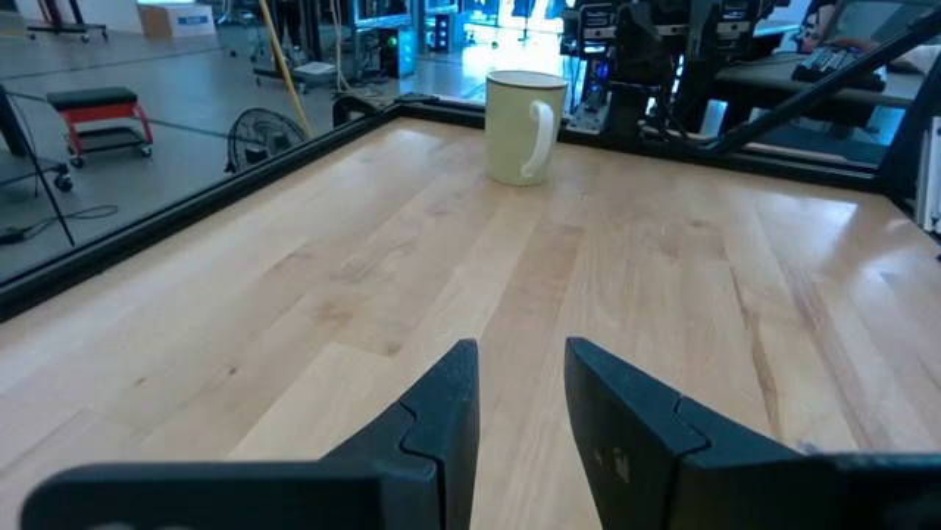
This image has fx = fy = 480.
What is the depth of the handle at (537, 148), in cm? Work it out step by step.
Real span ~ 8.2 cm
Edge pixels: (534, 174), (544, 102)
Span in pixels = sqrt((544 - 534)**2 + (174 - 102)**2) = 73 px
Distance = focal length * real span / span in pixels = 480 * 8.2 / 73 = 53.9 cm
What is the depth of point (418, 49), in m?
4.500
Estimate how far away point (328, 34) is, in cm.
411.1
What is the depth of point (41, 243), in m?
1.736
